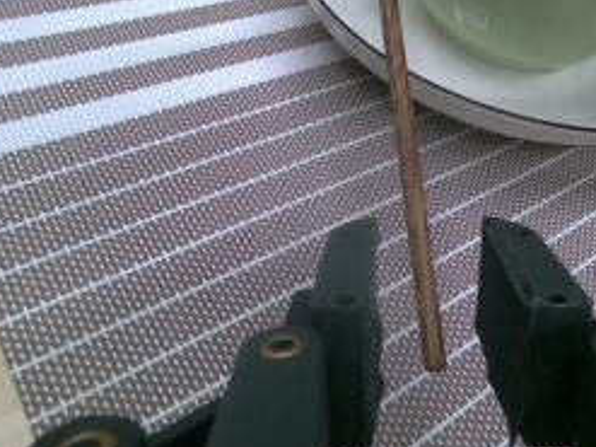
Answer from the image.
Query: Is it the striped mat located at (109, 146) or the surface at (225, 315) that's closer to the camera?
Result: The surface at (225, 315)
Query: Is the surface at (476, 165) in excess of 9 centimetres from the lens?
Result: Yes
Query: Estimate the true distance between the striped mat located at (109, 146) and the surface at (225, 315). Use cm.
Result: 6.6 centimetres
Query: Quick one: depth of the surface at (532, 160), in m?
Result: 0.185 metres
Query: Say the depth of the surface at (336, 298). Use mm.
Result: 77 millimetres
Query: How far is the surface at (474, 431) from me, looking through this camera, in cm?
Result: 13.1 centimetres
